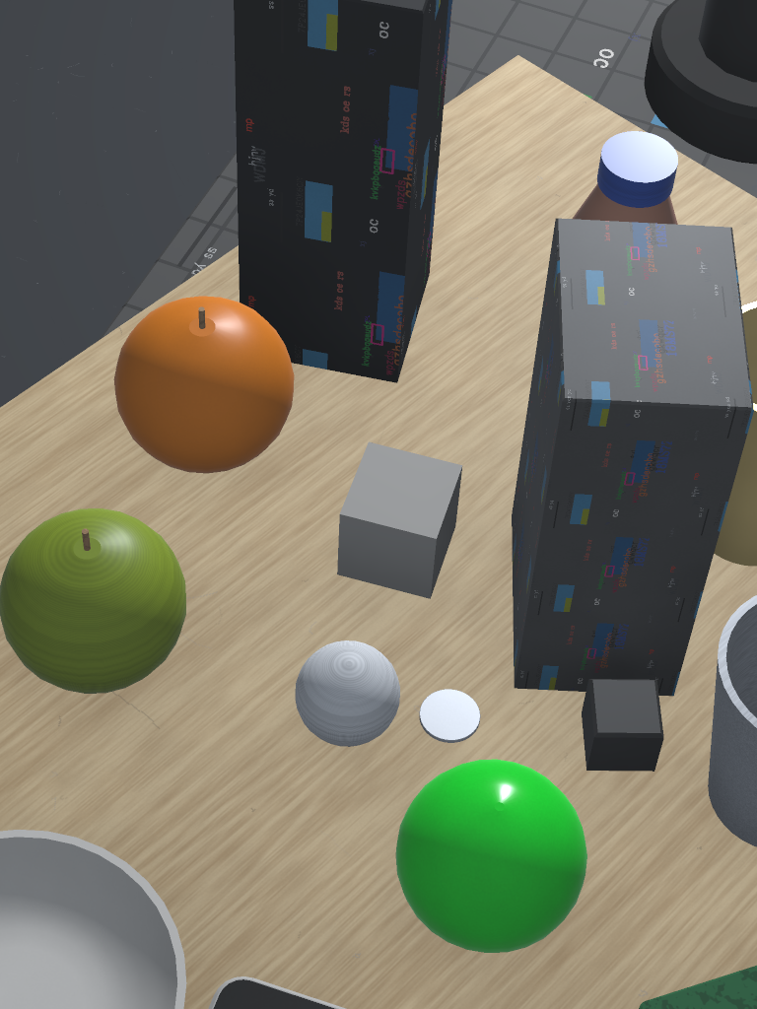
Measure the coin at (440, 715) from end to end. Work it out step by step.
True span ~ 2.3 cm
Endpoints: (419, 715), (479, 715)
Apparent span = 479 - 419 = 60 px
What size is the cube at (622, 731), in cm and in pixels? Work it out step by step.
True span ~ 3.5 cm
Endpoints: (622, 679), (622, 770)
Apparent span = 770 - 679 = 91 px
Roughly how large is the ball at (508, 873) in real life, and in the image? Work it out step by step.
True span ~ 6.6 cm
Endpoints: (423, 788), (559, 924)
Apparent span = sqrt((559 - 423)**2 + (924 - 788)**2) = 192 px
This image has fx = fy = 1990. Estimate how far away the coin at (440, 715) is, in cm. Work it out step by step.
Distance = focal length * true span / apparent span = 1990 * 2.3 / 60 = 76.3 cm
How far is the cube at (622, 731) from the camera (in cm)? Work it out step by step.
Distance = focal length * true span / apparent span = 1990 * 3.5 / 91 = 76.5 cm
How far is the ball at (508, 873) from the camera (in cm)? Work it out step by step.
Distance = focal length * true span / apparent span = 1990 * 6.6 / 192 = 68.4 cm
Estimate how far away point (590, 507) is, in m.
0.690
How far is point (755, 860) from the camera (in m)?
0.735
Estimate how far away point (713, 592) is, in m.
0.813
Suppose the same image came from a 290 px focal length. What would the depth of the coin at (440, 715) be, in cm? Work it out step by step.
Distance = focal length * true span / apparent span = 290 * 2.3 / 60 = 11.1 cm
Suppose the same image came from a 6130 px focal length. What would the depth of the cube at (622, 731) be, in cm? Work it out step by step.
Distance = focal length * true span / apparent span = 6130 * 3.5 / 91 = 235.8 cm
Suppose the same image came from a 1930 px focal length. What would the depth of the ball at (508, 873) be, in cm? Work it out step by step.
Distance = focal length * true span / apparent span = 1930 * 6.6 / 192 = 66.3 cm
